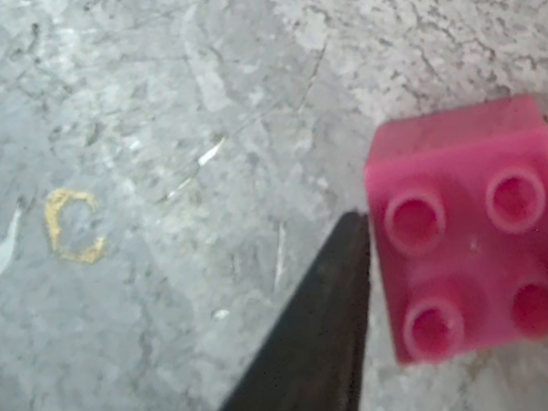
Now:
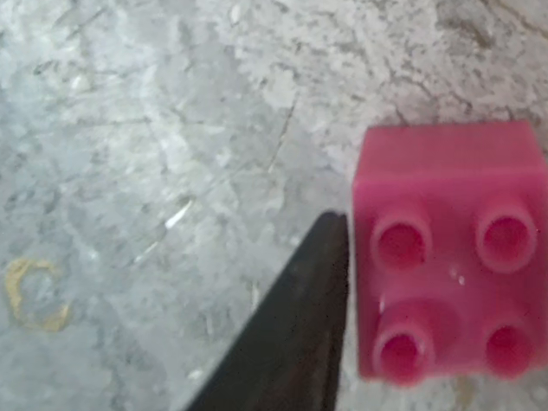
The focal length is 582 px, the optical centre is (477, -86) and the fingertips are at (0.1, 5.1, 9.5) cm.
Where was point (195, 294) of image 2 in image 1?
[224, 232]
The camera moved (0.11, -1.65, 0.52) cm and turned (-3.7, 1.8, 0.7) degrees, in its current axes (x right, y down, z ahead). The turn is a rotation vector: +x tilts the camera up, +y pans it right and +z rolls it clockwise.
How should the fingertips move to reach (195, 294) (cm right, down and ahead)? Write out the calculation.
Match in image 1: (224, 232)
Lens distortion: small
With the camera's turn undone = (224, 232) rotated by (3.7, -1.8, -0.7) degrees = (214, 192)
Disparity in y = 192 − 294 = -102 px
Pixels from centre = 192 − (-86) = 278 px
Depth = (focal length × move down − pixels from centre × move ahead) ÷ disparity = (582 × (-1.65) − 278 × 0.52) ÷ (-102) = (-960.3 − 144.56) ÷ (-102) = -1104.86 ÷ (-102) = 10.8 cm
Right of the camera ≈ -5.2 cm
Down from the camera ≈ 6.6 cm
Offset = (right, down, depth) − fingertips = (-5.2, 6.6, 10.8) − (0.1, 5.1, 9.5) = (-5.3, 1.5, 1.3) cm
Would closing now pinch that exact spot? no
